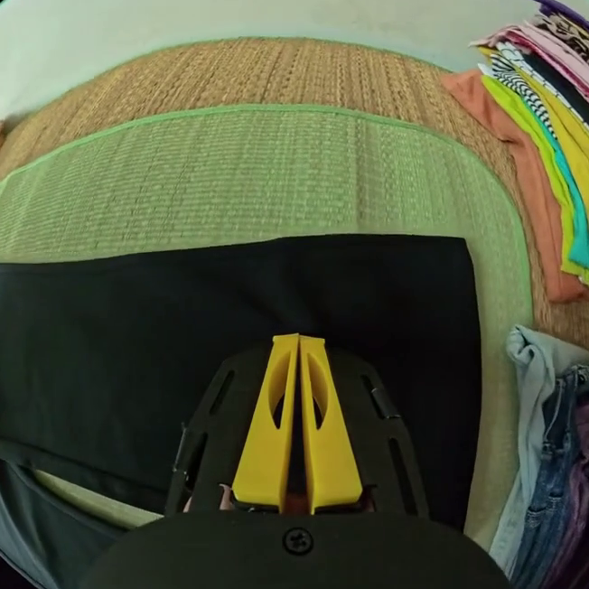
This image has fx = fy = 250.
Q: How far does the camera sit from the surface at x=179, y=336? (Unit: mm) Reply in plain English.
A: Approximately 219 mm.
Q: How far does the camera sit from the surface at x=157, y=210? (Unit: mm) Reply in plain English.
A: Approximately 264 mm.
Q: How far does the camera sit from the surface at x=114, y=462? (Unit: mm) Reply in plain English.
A: Approximately 183 mm.
Q: How far does the camera sit from the surface at x=167, y=144? (Unit: mm) Reply in plain English.
A: Approximately 296 mm.
